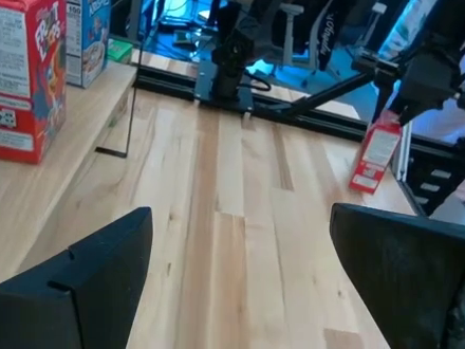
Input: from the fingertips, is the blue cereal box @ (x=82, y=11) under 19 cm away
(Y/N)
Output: N.
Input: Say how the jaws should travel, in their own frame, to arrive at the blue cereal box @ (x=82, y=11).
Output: 12.8 cm to the left, then 7.9 cm up, then 24.7 cm forward.
